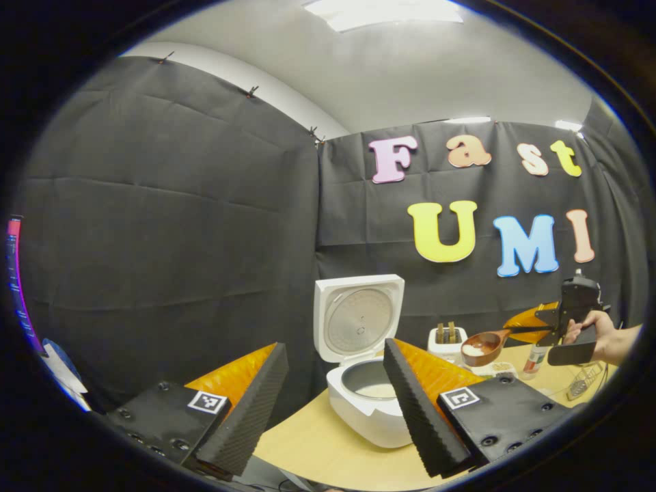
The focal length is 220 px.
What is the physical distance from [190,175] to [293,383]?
3.891 feet

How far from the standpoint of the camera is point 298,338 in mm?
1047

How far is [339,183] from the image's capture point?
4.167ft

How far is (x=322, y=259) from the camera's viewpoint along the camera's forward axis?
47.75 inches

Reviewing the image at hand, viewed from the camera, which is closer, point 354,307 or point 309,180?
point 354,307

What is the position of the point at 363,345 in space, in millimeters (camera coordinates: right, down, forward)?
(96, 306, 530)

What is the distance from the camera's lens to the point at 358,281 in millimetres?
503

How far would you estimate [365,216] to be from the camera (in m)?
1.146

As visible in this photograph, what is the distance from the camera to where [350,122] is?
2774 millimetres

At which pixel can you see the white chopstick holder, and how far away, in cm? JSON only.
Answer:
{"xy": [447, 339], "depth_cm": 54.6}

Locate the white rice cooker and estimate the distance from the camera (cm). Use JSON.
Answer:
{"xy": [367, 410], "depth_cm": 32.6}

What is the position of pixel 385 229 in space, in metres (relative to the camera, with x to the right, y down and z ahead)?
(0.295, -0.093, 1.083)

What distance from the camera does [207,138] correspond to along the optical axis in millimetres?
680

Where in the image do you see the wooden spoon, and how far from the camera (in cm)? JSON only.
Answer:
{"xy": [482, 346], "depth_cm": 29.8}

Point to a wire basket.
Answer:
[581,388]

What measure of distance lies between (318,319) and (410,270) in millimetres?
671

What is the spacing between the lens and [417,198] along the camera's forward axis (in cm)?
103.7

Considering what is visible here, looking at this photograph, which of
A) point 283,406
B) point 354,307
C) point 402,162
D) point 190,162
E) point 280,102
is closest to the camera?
point 354,307

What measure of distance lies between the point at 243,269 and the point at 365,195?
775mm

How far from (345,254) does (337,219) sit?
239 millimetres

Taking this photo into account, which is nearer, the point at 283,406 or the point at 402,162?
the point at 283,406
